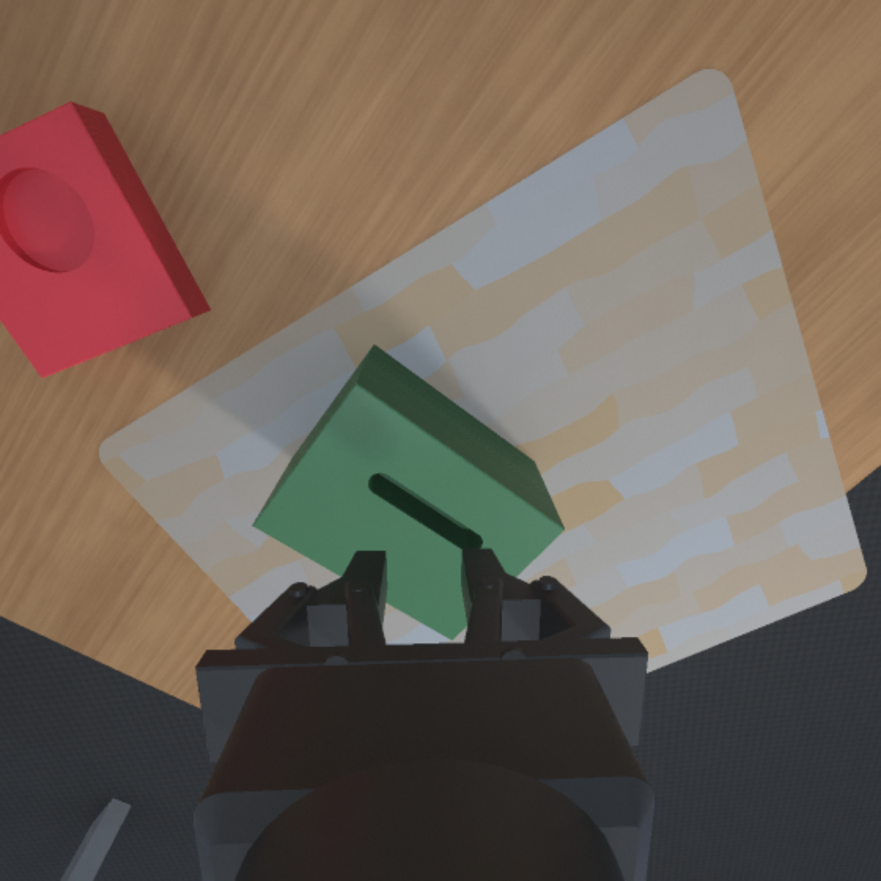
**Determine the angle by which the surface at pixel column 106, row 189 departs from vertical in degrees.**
89 deg

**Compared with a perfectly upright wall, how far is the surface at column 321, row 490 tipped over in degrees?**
90 deg

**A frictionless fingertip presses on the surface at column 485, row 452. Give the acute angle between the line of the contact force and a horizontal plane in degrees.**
0 deg

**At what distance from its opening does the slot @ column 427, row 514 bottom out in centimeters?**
1.5cm

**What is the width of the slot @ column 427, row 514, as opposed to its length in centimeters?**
0.9cm

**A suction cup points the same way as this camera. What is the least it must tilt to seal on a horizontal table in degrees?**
23 deg

